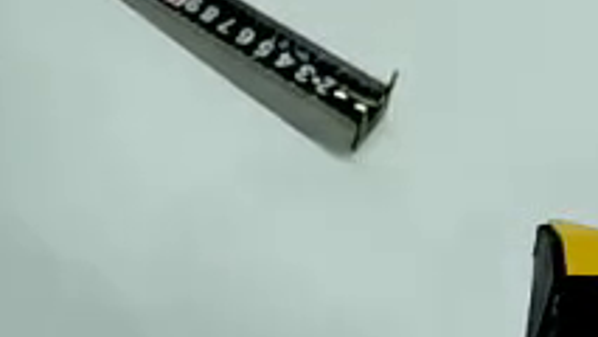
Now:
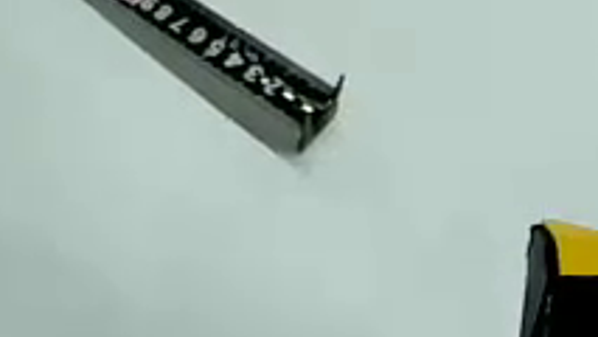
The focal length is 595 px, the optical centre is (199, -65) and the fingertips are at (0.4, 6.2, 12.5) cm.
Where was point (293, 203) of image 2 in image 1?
[334, 203]
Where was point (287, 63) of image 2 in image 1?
[338, 62]
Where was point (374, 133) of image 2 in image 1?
[423, 130]
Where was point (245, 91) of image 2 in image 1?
[297, 90]
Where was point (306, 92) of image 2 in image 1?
[359, 90]
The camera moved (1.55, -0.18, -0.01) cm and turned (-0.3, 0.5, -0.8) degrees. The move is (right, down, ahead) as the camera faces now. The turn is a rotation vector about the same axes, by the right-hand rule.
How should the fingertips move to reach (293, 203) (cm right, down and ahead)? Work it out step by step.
Match in image 1: (334, 203)
Lens distortion: too large to triangulate
Estimated depth ~ 18.8 cm
Right of the camera ~ 3.2 cm
Down from the camera ~ 9.2 cm
Offset = (right, down, depth) - fingertips = (3.2, 9.2, 18.8) - (0.4, 6.2, 12.5) = (2.8, 3.0, 6.3) cm
Between the fingers? no
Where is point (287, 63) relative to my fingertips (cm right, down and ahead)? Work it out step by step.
Match in image 1: (338, 62)
Lens distortion: small
With the camera's turn undone = (338, 62) rotated by (0.3, -0.5, 0.8) degrees = (331, 60)
Shift in x = 331 - 287 = 44 px
Pixels from centre = 331 - 199 = 132 px
Depth = (focal length * move right - pixels from centre * move ahead) / shift = (595 * 1.55 - 132 * (-0.01)) / 44 = (922.25 - (-1.32)) / 44 = 923.57 / 44 = 21.0 cm
Right of the camera = (x - centre x) * depth / focal length = (287 - 199) * 21.0 / 595 = 3.1 cm
Down from the camera = (y - centre y) * depth / focal length = (63 - (-65)) * 21.0 / 595 = 4.5 cm
Offset = (right, down, depth) - fingertips = (3.1, 4.5, 21.0) - (0.4, 6.2, 12.5) = (2.7, -1.7, 8.5) cm
Between the fingers? no
